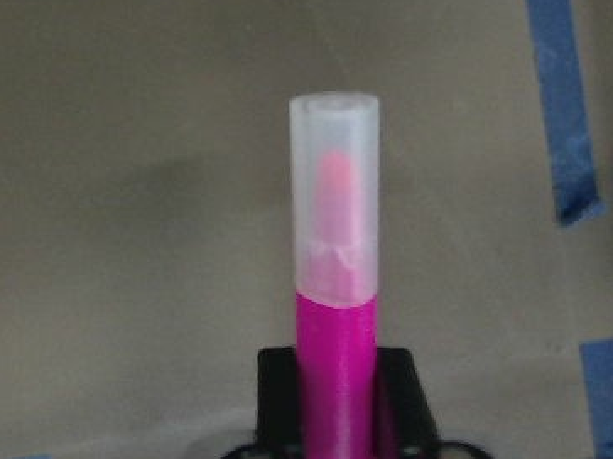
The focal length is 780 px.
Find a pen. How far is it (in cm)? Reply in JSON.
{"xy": [333, 125], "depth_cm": 13.7}
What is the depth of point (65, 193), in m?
0.18
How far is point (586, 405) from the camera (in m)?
0.20
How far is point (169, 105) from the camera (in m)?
0.18
